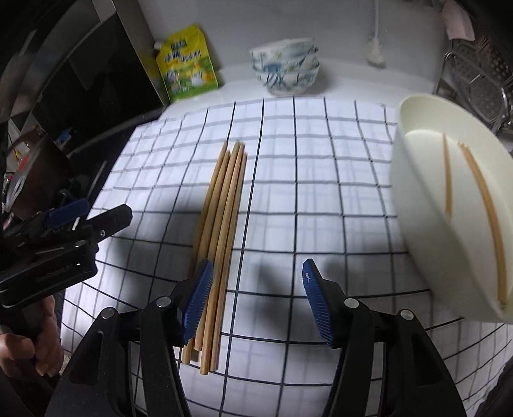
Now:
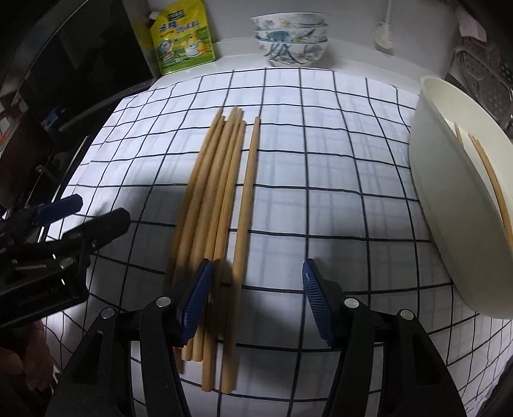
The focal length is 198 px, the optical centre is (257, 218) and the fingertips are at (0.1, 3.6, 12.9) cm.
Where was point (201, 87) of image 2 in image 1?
[207, 119]
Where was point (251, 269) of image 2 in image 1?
[250, 279]
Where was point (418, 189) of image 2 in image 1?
[396, 207]
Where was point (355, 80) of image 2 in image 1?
[345, 105]
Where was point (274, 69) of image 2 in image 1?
[271, 100]
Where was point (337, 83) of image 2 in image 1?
[328, 109]
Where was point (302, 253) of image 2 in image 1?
[291, 266]
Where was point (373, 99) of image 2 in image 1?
[362, 121]
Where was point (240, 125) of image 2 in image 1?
[242, 158]
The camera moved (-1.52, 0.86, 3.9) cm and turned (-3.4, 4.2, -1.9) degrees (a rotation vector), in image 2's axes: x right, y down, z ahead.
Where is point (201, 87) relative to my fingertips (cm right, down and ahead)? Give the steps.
Same point in image 1: (207, 119)
Lens distortion: too large to triangulate
Estimated depth ≈ 22.7 cm
Right of the camera ≈ -8.0 cm
Down from the camera ≈ -18.7 cm
From the fingertips = (right, down, depth) - fingertips = (-8.0, -18.7, 22.7) - (0.1, 3.6, 12.9) = (-8.1, -22.3, 9.8) cm
Between the fingers? no
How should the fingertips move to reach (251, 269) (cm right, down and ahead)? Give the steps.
Same point in image 1: (250, 279)
Lens distortion: small
Corrected for the turn = (250, 279) rotated by (3.4, -4.2, 1.9) degrees = (234, 266)
Shift in x = 234 - 251 = -17 px
Pixels from centre = 234 - 257 = -23 px
Depth = (focal length * move right - pixels from centre * move ahead) / shift = (198 * (-1.52) - (-23) * 3.9) / (-17) = (-300.96 - (-89.7)) / (-17) = -211.26 / (-17) = 12.4 cm
Right of the camera = (x - centre x) * depth / focal length = (251 - 257) * 12.4 / 198 = -0.4 cm
Down from the camera = (y - centre y) * depth / focal length = (269 - 218) * 12.4 / 198 = 3.2 cm
From the fingertips = (right, down, depth) - fingertips = (-0.4, 3.2, 12.4) - (0.1, 3.6, 12.9) = (-0.5, -0.4, -0.5) cm
Between the fingers? yes
